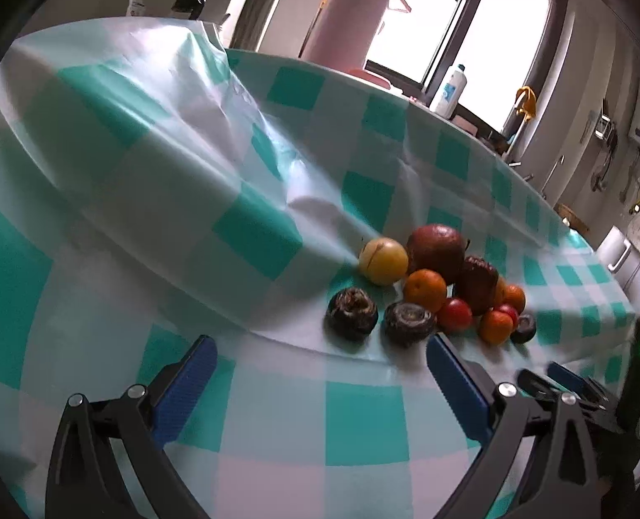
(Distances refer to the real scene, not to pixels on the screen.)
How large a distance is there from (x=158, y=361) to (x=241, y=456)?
0.211ft

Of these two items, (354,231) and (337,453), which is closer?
(337,453)

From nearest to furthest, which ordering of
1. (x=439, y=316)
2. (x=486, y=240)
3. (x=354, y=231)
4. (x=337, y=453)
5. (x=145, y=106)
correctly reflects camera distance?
1. (x=145, y=106)
2. (x=337, y=453)
3. (x=439, y=316)
4. (x=354, y=231)
5. (x=486, y=240)

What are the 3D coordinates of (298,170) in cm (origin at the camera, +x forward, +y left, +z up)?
(23.9, 2.1, 8.7)

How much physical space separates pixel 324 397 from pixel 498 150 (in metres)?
1.210

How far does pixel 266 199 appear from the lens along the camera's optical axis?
0.156 meters

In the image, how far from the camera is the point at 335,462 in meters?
0.108

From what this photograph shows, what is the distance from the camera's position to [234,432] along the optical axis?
0.106 meters

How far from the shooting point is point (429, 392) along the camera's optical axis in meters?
0.162

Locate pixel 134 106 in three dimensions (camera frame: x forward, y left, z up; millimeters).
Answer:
(76, 84, 70)

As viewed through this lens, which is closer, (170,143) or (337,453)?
(170,143)

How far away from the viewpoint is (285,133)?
248 millimetres

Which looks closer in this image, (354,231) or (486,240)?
(354,231)

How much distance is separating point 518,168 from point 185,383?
1.339 metres

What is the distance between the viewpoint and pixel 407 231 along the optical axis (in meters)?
0.280

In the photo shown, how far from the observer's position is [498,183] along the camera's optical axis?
314 millimetres

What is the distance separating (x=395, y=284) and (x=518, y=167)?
1145 millimetres

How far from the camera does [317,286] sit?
0.642 feet

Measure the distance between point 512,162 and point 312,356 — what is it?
110.9 cm

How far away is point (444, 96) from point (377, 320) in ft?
3.175

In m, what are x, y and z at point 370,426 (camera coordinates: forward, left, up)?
(0.132, -0.031, -0.103)

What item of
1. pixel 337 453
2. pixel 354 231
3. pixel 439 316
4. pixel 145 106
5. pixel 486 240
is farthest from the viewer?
pixel 486 240

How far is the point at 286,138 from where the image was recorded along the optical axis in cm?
24.7
